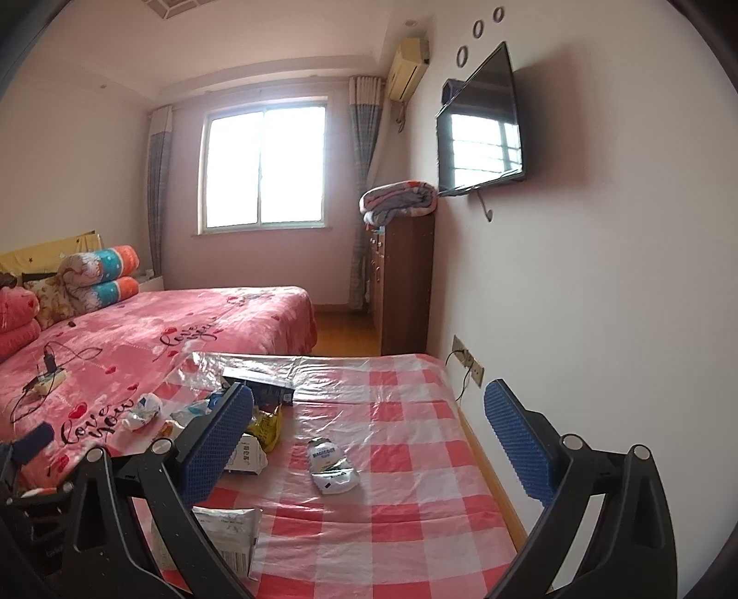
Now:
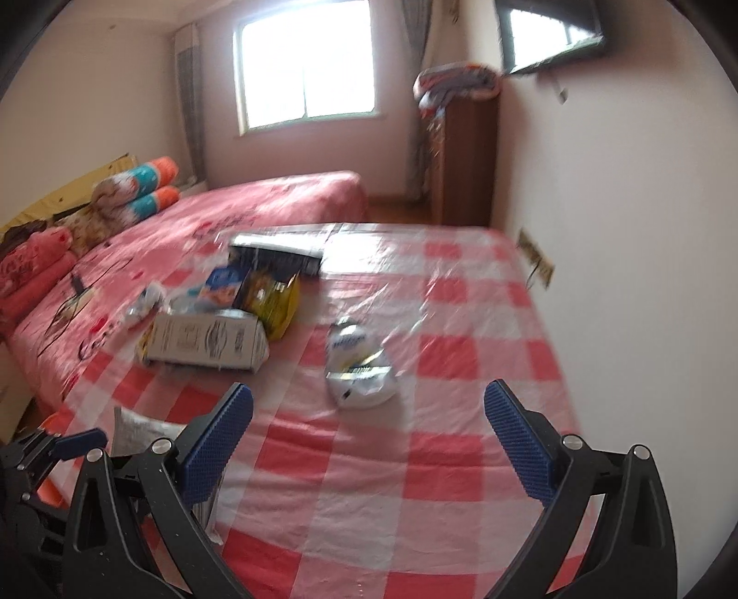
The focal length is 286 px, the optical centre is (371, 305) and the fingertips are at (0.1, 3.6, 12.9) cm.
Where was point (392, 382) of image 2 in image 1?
[355, 476]
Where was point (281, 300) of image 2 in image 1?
[270, 424]
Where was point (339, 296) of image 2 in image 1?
[309, 419]
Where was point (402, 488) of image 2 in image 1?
[371, 536]
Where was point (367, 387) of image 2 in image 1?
[340, 480]
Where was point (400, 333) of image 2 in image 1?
[356, 445]
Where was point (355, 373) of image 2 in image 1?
[330, 472]
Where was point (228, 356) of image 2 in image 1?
[239, 464]
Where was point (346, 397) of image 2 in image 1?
[327, 487]
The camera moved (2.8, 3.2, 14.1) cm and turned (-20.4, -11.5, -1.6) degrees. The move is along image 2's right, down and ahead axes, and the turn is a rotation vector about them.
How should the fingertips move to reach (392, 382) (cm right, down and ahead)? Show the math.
In image 1: (355, 476)
Lens distortion: too large to triangulate
Estimated depth: about 22.8 cm
Right of the camera: about 1.7 cm
Down from the camera: about 6.3 cm
From the fingertips = (right, down, depth) - fingertips = (1.7, 6.3, 22.8) - (0.1, 3.6, 12.9) = (1.6, 2.7, 9.9) cm
Between the fingers? no
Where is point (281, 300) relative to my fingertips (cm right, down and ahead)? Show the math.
In image 1: (270, 424)
Lens distortion: too large to triangulate
Estimated depth: about 30.1 cm
Right of the camera: about -9.9 cm
Down from the camera: about -0.5 cm
From the fingertips = (right, down, depth) - fingertips = (-9.9, -0.5, 30.1) - (0.1, 3.6, 12.9) = (-10.0, -4.1, 17.2) cm
Between the fingers? no
